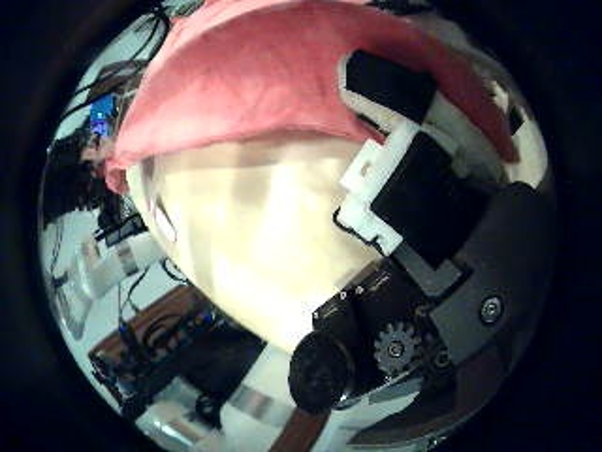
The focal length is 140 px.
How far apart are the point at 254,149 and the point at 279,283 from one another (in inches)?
4.37

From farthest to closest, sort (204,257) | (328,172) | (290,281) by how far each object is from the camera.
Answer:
(204,257), (290,281), (328,172)

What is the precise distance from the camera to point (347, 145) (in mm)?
70

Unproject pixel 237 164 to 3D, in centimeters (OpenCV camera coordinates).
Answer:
(-4.5, -4.4, 10.0)

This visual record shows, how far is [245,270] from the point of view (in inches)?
5.28

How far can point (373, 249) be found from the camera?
81 millimetres

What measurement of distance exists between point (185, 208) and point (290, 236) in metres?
0.15

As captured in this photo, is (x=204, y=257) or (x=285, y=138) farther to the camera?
(x=204, y=257)

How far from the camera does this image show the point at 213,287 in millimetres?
182

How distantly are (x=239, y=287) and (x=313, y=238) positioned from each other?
115mm

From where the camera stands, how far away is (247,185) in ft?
0.34

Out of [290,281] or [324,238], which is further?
[290,281]

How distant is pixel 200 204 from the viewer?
13.3cm

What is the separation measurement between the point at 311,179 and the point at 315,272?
6.6 cm

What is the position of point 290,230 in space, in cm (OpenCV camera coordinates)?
(-0.4, 0.6, 10.0)

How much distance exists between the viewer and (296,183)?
0.09 meters

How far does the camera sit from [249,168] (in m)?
0.10

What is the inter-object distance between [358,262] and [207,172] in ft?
0.48

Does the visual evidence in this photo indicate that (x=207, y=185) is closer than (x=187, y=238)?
Yes

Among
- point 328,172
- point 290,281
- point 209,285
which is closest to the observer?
point 328,172

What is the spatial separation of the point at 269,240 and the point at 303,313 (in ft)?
0.27

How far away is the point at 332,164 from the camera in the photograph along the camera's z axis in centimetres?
7.6

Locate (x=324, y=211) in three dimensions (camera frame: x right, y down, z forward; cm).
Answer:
(1.7, -0.6, 8.6)
